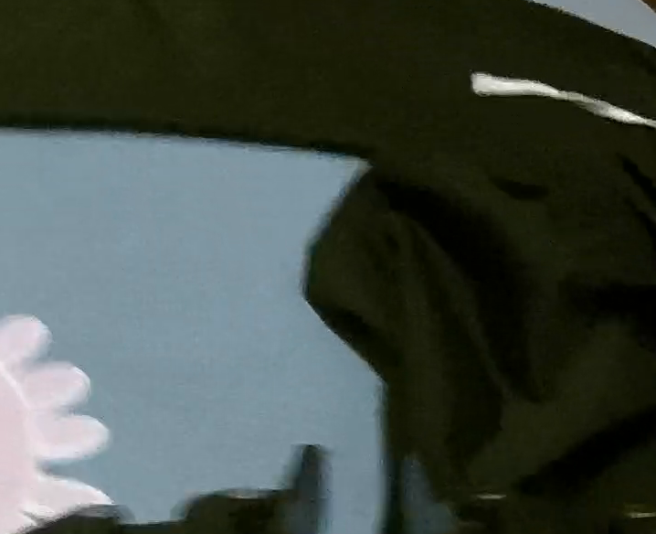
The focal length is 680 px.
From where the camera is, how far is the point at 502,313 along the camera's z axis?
0.899ft

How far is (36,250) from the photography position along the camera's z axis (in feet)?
0.824

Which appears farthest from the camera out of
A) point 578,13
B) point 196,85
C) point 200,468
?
point 578,13

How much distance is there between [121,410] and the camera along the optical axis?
0.225 metres

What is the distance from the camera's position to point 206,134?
0.320 metres

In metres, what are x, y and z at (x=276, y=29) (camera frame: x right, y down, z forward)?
(-0.032, -0.142, 0.390)

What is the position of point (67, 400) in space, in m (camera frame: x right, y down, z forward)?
(-0.091, 0.045, 0.220)

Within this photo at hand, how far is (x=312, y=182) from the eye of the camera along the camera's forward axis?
1.071 feet

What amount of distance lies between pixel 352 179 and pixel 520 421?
14.7 centimetres

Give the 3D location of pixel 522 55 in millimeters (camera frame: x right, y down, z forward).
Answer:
(145, -162, 484)

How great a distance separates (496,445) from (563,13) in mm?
452

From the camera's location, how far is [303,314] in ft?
0.908

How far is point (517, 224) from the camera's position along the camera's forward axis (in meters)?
0.286

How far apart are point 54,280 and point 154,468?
0.083 metres

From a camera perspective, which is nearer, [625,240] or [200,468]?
[200,468]

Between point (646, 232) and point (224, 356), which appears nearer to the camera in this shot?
point (224, 356)

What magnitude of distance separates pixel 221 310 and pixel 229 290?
1.1cm

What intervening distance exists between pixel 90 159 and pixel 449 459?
0.647ft

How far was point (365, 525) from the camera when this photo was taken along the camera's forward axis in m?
0.229

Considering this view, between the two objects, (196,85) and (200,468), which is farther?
(196,85)

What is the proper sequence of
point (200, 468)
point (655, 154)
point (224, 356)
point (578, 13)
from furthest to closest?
point (578, 13)
point (655, 154)
point (224, 356)
point (200, 468)

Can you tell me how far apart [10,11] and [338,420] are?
275 mm

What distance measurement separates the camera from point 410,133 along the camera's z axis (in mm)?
370
